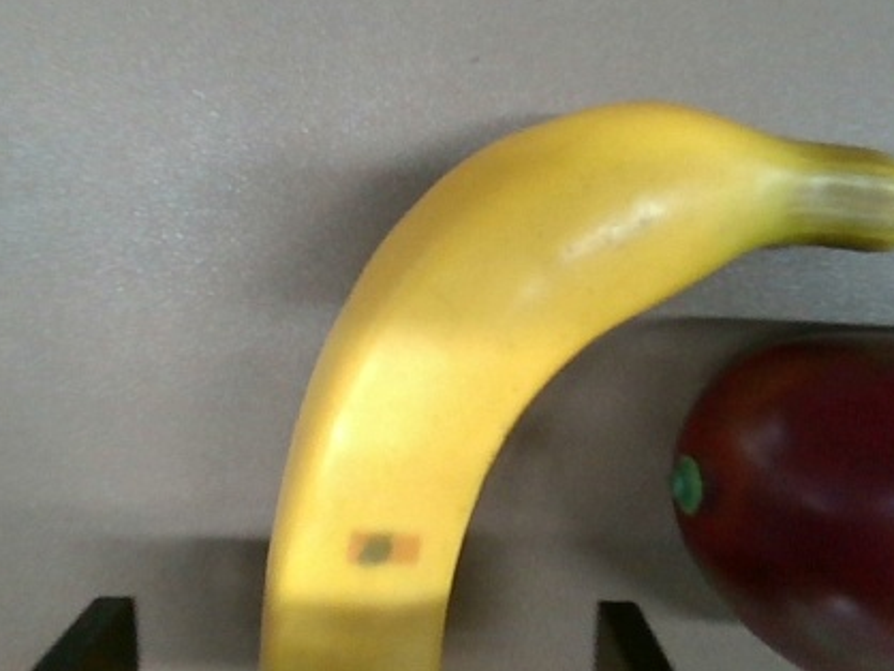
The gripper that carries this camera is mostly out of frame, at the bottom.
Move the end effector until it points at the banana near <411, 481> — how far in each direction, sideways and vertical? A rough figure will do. right: 0.01 metres, up: 0.04 metres
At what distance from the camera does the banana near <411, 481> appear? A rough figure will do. 0.13 metres
